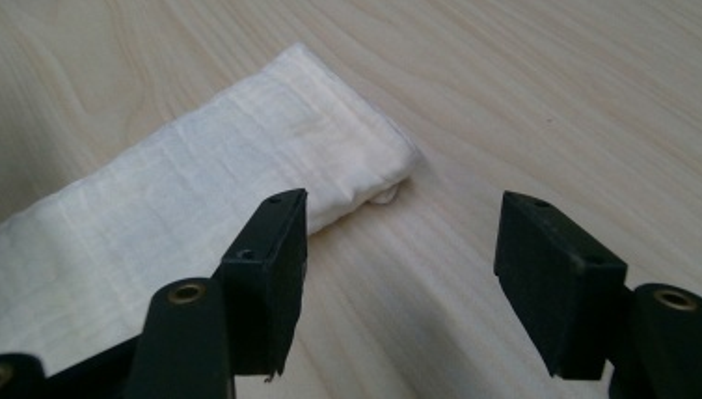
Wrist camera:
Operator: depth check: pixel (215,237) beyond pixel (580,390)?
Robot: Yep.
Operator: Estimate the true distance between pixel (317,258) and pixel (222,58).
Robot: Approximately 0.113 m.
Operator: distance from pixel (580,390) to pixel (215,237)?
Robot: Approximately 0.136 m.
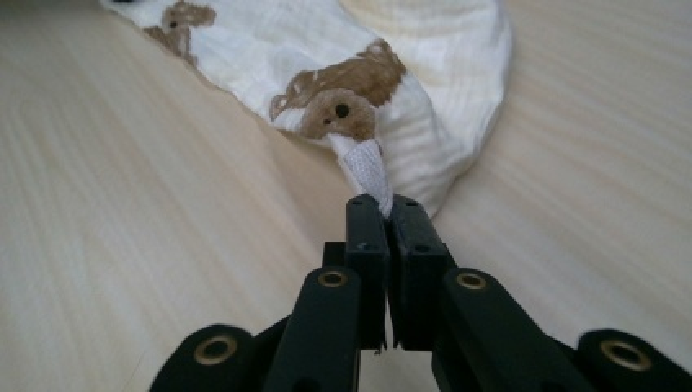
Operator: depth check: pixel (449,26) beyond pixel (341,232)?
Robot: Yep.
Operator: Estimate the true distance between pixel (625,211) and pixel (557,74).
Robot: Approximately 0.079 m.
Operator: distance from pixel (232,33) to pixel (632,111)?
Robot: Approximately 0.215 m.
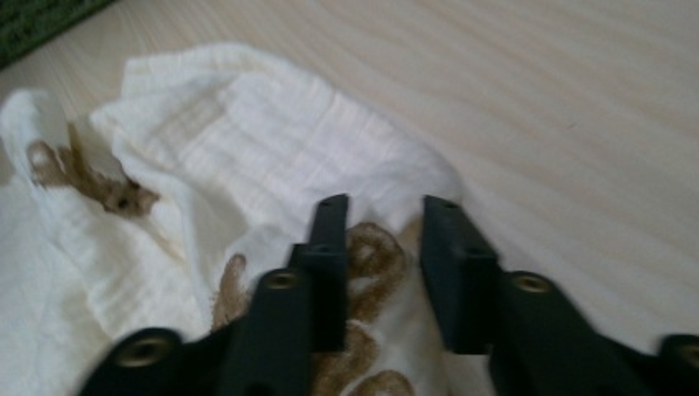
Operator: depth check: pixel (493,274) beyond pixel (533,50)?
Robot: Nope.
Operator: Estimate the true distance between pixel (665,243) and pixel (20,51).
Robot: Approximately 0.385 m.
Operator: distance from pixel (605,240) to pixel (533,25)?
Robot: Approximately 0.113 m.
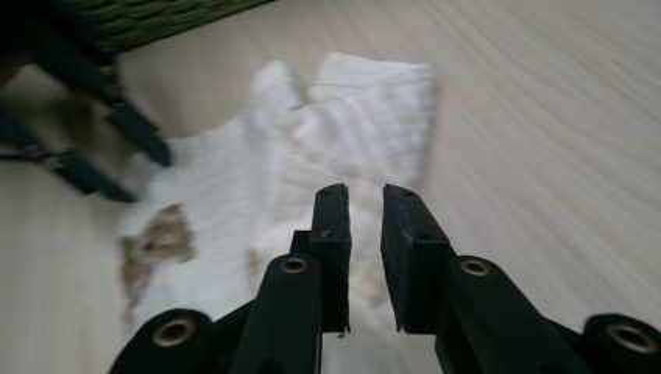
Operator: depth check: pixel (523,114) beyond pixel (455,27)?
Robot: Nope.
Operator: Estimate the true distance between pixel (594,41) and pixel (44,200).
Robot: Approximately 0.378 m.
Operator: distance from pixel (455,27) to pixel (250,232)?
Robot: Approximately 0.212 m.
